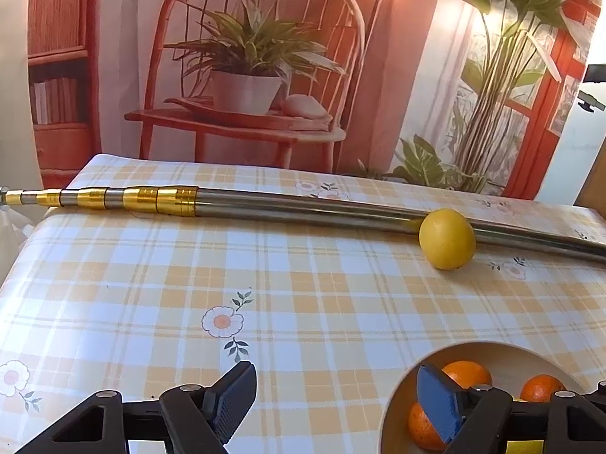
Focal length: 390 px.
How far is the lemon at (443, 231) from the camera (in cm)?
37.7
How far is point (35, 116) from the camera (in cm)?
61.4
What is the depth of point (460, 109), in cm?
72.4
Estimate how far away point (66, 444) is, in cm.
6.1
